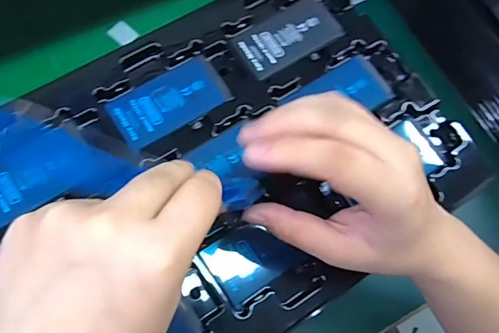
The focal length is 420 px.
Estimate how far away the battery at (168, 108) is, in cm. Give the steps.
Edge pixels: (117, 130), (218, 74)
True size ≈ 8.3 cm
Size in pixels = √((218 - 117)² + (130 - 74)²) = 115 px
Depth = focal length × true size / size in pixels = 420 × 8.3 / 115 = 30.3 cm
